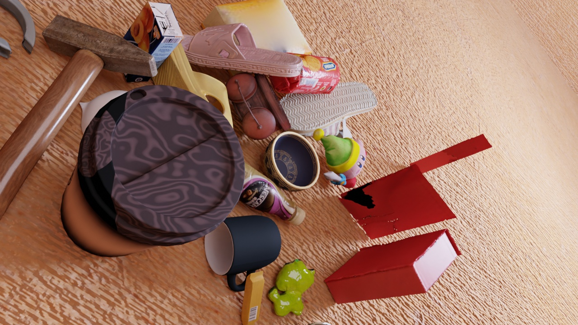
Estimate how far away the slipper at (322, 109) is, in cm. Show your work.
Edge pixels: (287, 119), (376, 99)
Real span across the view: about 20.0 cm
Span in pixels = sqrt((376 - 287)^2 + (119 - 99)^2) = 91 px
Focal length: about 410 px
Distance = focal length * real span / span in pixels = 410 * 20.0 / 91 = 90.1 cm
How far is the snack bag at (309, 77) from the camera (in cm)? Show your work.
Edge pixels: (269, 77), (339, 77)
Real span across the view: about 14.0 cm
Span in pixels = 339 - 269 = 70 px
Distance = focal length * real span / span in pixels = 410 * 14.0 / 70 = 82.0 cm
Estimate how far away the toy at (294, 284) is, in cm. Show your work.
Edge pixels: (301, 260), (279, 316)
Real span across the view: about 10.3 cm
Span in pixels = sqrt((301 - 279)^2 + (316 - 260)^2) = 60 px
Distance = focal length * real span / span in pixels = 410 * 10.3 / 60 = 70.4 cm
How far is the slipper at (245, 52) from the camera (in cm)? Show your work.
Edge pixels: (181, 42), (301, 58)
Real span across the view: about 20.8 cm
Span in pixels = sqrt((301 - 181)^2 + (58 - 42)^2) = 121 px
Distance = focal length * real span / span in pixels = 410 * 20.8 / 121 = 70.5 cm
